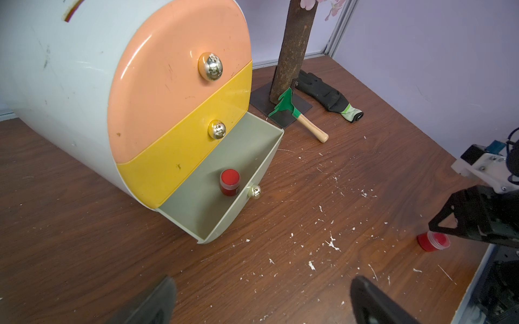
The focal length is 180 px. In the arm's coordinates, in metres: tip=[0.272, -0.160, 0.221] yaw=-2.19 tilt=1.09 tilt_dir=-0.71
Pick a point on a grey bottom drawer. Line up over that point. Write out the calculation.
Grey bottom drawer: at (246, 148)
Where the gripper would land: (235, 302)
Gap right in the image ≈ 0.000 m
Gap up in the image ≈ 0.217 m
Image right, in the arm's axes = (cos(yaw), sin(yaw)) = (cos(-2.19), sin(-2.19)) = (-0.580, -0.814)
Image up, in the arm's axes = (-sin(yaw), cos(yaw)) = (0.814, -0.580)
Move = gap right × image right + gap up × image up = 0.000 × (-0.580, -0.814) + 0.217 × (0.814, -0.580) = (0.177, -0.126) m
New position = tip + move = (0.272, -0.160) + (0.177, -0.126) = (0.449, -0.286) m
Length of the move = √(0.177² + (-0.126)²) = 0.217 m
Lined up before moving (within 0.02 m)? 0.217 ≥ 0.02, so no
